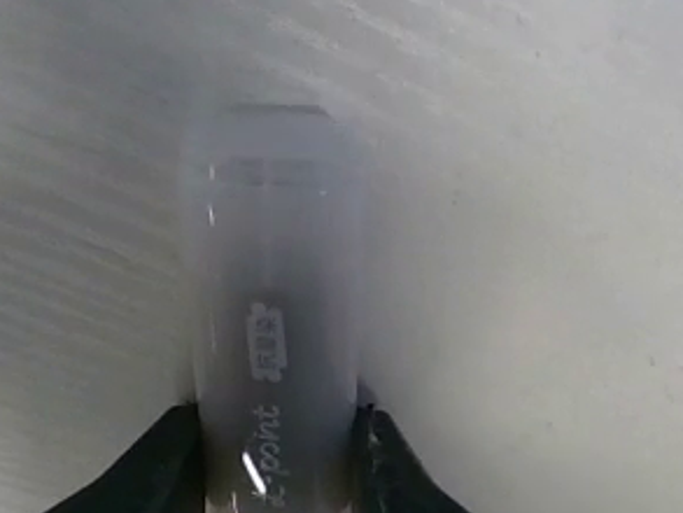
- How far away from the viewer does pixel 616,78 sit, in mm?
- about 123 mm
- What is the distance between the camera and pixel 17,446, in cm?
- about 14.8 cm
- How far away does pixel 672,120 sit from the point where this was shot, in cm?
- about 12.7 cm
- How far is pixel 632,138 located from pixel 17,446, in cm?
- about 10.7 cm
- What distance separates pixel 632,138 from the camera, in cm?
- about 12.8 cm
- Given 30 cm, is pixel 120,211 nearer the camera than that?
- yep
